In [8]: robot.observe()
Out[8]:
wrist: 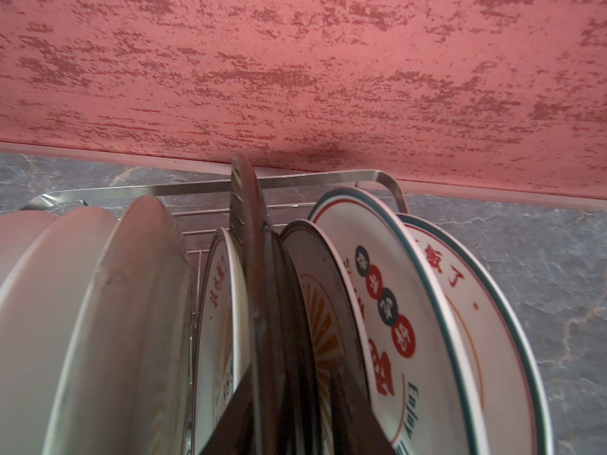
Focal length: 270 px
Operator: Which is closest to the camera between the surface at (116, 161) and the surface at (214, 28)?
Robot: the surface at (214, 28)
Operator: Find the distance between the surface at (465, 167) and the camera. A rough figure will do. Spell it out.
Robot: three hundred sixty-eight millimetres
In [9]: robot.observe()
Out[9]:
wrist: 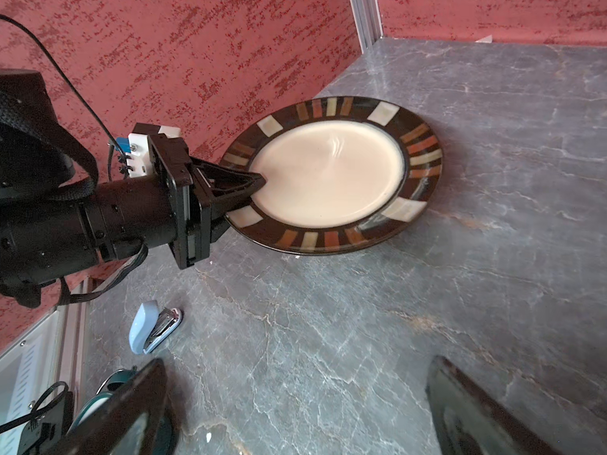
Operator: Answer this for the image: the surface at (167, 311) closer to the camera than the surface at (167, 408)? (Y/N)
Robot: N
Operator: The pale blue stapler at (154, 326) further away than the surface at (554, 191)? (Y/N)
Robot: Y
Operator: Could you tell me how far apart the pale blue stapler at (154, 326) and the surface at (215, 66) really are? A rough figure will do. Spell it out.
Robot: three hundred ninety-two millimetres
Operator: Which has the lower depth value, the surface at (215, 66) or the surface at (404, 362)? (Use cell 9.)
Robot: the surface at (404, 362)
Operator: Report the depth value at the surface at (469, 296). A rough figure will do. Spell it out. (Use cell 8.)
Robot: one hundred forty millimetres
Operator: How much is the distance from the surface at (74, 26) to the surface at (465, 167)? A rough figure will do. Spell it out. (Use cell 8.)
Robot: four hundred sixty-one millimetres
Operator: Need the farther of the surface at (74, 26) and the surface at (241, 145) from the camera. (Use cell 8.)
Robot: the surface at (241, 145)
